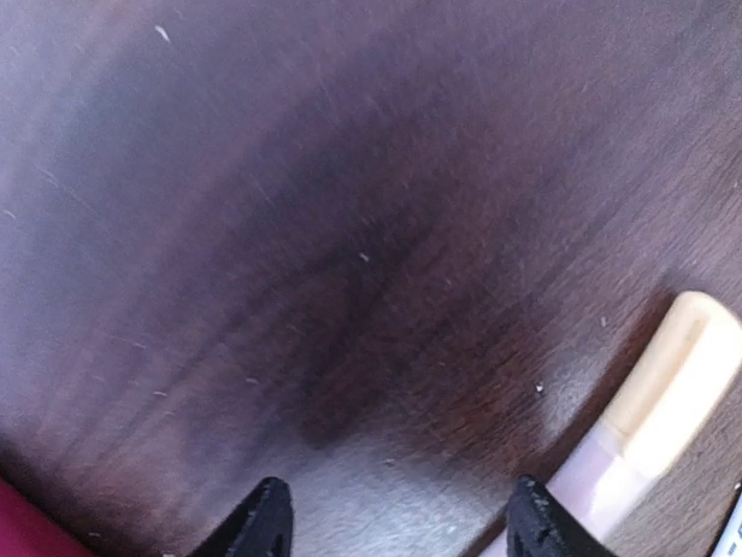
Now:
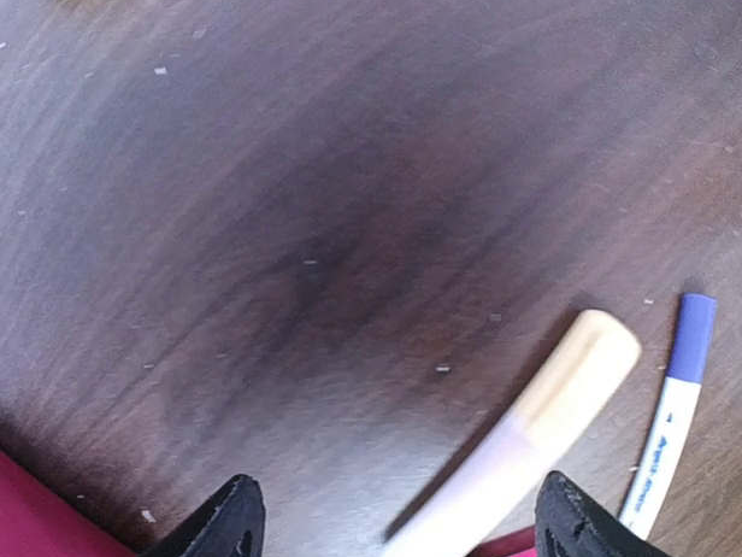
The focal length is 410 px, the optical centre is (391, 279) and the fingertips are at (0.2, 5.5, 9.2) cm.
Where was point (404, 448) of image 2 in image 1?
[487, 485]
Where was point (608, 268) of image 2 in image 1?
[724, 253]
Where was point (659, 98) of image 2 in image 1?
out of view
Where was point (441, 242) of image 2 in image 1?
[535, 227]
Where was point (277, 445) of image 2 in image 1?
[326, 488]
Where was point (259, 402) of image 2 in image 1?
[302, 437]
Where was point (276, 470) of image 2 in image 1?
[324, 517]
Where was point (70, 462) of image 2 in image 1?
[78, 497]
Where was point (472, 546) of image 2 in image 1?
out of view
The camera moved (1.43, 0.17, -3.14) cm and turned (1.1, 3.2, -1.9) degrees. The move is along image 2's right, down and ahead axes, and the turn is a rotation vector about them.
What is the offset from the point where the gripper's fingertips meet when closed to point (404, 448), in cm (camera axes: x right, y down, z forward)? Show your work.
Match in image 1: (487, 485)
Lens distortion: too large to triangulate
Depth: about 13.1 cm
Right of the camera: about 0.4 cm
Down from the camera: about 5.7 cm
Offset = (right, down, depth) - fingertips = (0.4, 5.7, 13.1) - (0.2, 5.5, 9.2) = (0.2, 0.2, 3.9) cm
Would the fingertips close on that exact spot? no
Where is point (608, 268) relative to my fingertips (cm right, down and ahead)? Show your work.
Match in image 1: (724, 253)
Lens distortion: too large to triangulate
Depth: about 12.3 cm
Right of the camera: about 7.2 cm
Down from the camera: about -0.4 cm
Offset = (right, down, depth) - fingertips = (7.2, -0.4, 12.3) - (0.2, 5.5, 9.2) = (7.0, -5.9, 3.1) cm
Would the fingertips close on that exact spot? no
